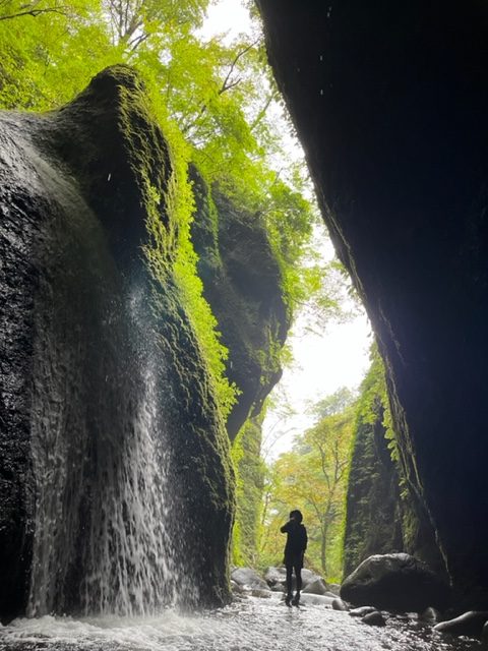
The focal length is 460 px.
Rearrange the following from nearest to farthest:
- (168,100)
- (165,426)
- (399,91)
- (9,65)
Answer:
(399,91) → (165,426) → (9,65) → (168,100)

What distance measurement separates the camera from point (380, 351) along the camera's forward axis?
28.8 ft

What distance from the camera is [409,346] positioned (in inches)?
267

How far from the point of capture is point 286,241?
18.7m

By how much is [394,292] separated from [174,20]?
14514mm

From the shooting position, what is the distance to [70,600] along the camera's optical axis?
4.16 m

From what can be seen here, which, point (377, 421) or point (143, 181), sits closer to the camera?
point (143, 181)

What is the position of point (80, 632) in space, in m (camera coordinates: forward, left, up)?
(3.38, 1.21, -2.27)

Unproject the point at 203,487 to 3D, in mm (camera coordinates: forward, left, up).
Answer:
(7039, 621, -2508)

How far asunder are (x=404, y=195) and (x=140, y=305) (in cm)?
410

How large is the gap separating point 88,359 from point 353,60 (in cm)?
501

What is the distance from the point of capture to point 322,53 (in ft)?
20.4

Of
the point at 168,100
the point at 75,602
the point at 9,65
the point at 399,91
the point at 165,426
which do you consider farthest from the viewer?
the point at 168,100

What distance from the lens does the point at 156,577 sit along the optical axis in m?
5.52

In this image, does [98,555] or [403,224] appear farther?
[403,224]

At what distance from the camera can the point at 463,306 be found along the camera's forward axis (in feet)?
18.8

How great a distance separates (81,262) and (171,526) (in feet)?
12.2

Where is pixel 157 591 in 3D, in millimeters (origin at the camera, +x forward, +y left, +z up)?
(5441, 1039, -3179)

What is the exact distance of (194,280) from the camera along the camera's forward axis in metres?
9.88

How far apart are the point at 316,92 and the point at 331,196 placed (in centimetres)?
154

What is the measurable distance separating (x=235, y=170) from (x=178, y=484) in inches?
480

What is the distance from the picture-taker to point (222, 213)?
16.8 m

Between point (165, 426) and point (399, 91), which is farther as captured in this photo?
point (165, 426)
